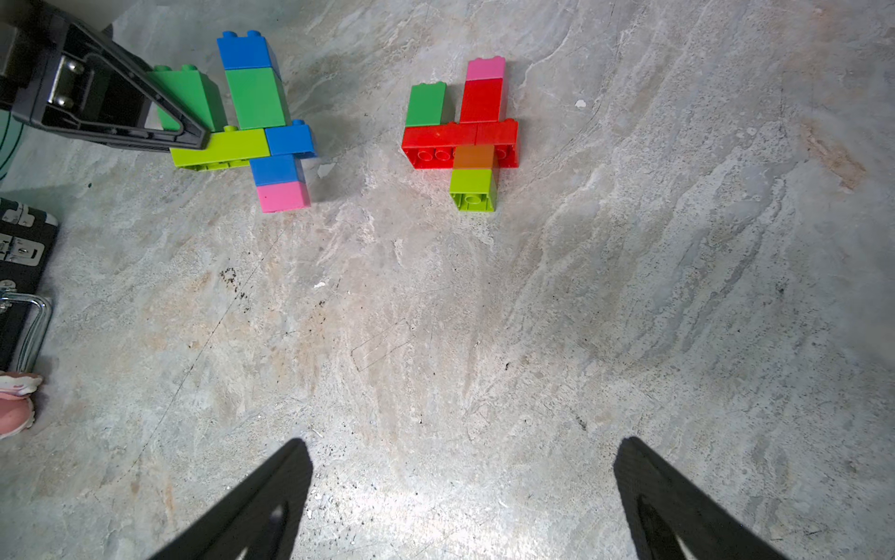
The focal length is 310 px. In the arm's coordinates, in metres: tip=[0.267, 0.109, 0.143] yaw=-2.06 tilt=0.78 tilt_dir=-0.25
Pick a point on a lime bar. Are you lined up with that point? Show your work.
Lime bar: at (220, 151)
Spot straight below the gripper: (501, 410)
Gap right in the image ≈ -0.202 m
Gap up in the image ≈ 0.175 m
Image right, in the arm's axes = (cos(yaw), sin(yaw)) = (cos(-2.06), sin(-2.06)) = (-0.470, -0.883)
Image up, in the arm's axes = (-sin(yaw), cos(yaw)) = (0.883, -0.470)
Move = gap right × image right + gap up × image up = -0.202 × (-0.470, -0.883) + 0.175 × (0.883, -0.470) = (0.249, 0.096) m
Target = tip + move = (0.267, 0.109) + (0.249, 0.096) = (0.516, 0.205) m
Distance to move = √(0.249² + 0.096²) = 0.267 m
Lined up (within 0.02 m)? 0.267 ≥ 0.02, so no
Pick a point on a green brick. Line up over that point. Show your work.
Green brick: at (189, 94)
Spot straight below the gripper: (501, 410)
Gap right in the image ≈ -0.212 m
Gap up in the image ≈ 0.205 m
Image right, in the arm's axes = (cos(yaw), sin(yaw)) = (cos(-2.06), sin(-2.06)) = (-0.470, -0.883)
Image up, in the arm's axes = (-sin(yaw), cos(yaw)) = (0.883, -0.470)
Move = gap right × image right + gap up × image up = -0.212 × (-0.470, -0.883) + 0.205 × (0.883, -0.470) = (0.281, 0.091) m
Target = tip + move = (0.267, 0.109) + (0.281, 0.091) = (0.548, 0.200) m
Distance to move = √(0.281² + 0.091²) = 0.295 m
Already lined up (within 0.02 m)? 0.295 ≥ 0.02, so no
